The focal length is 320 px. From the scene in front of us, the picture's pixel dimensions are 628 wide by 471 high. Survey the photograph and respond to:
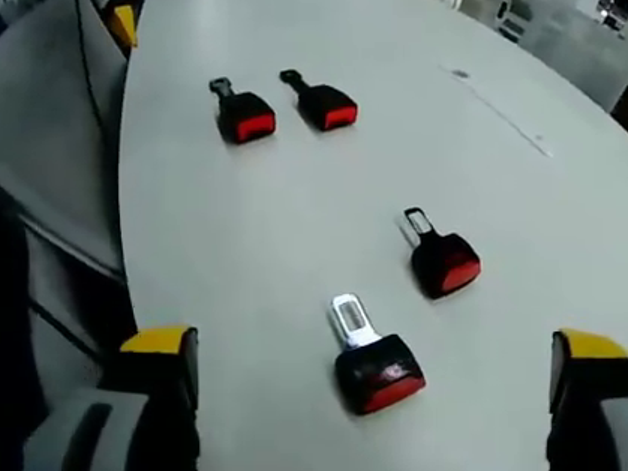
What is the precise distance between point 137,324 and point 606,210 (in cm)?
61.8

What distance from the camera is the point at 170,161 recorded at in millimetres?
309

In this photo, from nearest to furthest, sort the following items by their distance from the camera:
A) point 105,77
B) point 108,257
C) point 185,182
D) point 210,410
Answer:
point 210,410 < point 108,257 < point 185,182 < point 105,77

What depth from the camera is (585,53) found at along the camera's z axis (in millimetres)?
641

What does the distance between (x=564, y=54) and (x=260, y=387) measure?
1268mm

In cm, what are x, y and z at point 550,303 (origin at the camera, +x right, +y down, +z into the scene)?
(23.2, 7.8, 25.0)

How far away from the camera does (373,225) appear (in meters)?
0.289

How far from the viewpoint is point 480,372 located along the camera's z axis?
8.38 inches

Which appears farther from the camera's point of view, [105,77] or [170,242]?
[105,77]

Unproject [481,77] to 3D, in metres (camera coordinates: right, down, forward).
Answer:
(0.350, -0.331, 0.543)

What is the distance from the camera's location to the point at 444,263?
0.238 metres

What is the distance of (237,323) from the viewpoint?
225mm

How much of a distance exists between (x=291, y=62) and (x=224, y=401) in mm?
477

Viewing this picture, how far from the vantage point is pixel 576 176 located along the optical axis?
385 mm

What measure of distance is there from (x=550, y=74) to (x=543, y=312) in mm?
919

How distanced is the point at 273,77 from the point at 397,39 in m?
0.361

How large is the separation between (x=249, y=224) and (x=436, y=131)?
0.284 metres

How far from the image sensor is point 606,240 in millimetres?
308

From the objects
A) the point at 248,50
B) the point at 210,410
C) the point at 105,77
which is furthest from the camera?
the point at 248,50

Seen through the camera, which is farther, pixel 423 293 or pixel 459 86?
pixel 459 86

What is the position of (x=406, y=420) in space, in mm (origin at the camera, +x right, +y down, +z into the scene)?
(60, 134, 192)

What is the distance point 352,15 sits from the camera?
0.669 metres

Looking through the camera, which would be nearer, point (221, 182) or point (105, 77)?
point (221, 182)
